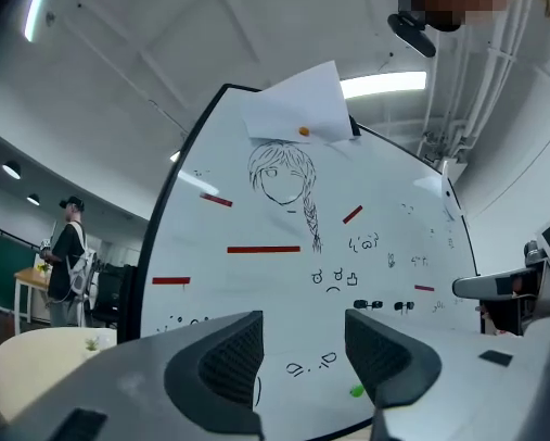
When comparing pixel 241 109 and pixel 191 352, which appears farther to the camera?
pixel 241 109

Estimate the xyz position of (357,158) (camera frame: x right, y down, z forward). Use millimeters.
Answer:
(243, -195, 442)

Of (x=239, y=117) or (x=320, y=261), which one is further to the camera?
(x=239, y=117)

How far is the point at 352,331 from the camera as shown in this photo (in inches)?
2.93

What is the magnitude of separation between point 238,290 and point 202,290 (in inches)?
2.21

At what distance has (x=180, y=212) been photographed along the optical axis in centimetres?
28.1

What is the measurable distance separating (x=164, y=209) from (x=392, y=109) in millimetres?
2809

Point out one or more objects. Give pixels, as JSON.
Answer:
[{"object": "person", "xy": [65, 261]}]

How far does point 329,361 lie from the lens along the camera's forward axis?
0.219m

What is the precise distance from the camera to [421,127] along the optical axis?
1740mm

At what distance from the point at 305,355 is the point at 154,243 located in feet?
1.027

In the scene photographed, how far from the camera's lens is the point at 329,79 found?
328 mm

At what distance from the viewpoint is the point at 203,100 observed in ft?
7.152

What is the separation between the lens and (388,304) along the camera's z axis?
27.9cm

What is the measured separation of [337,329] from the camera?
9.66 inches

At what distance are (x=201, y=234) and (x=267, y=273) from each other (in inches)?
5.12

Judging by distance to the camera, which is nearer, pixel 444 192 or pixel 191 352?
pixel 191 352

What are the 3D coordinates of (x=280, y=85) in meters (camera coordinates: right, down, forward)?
(0.002, -0.381, 0.395)
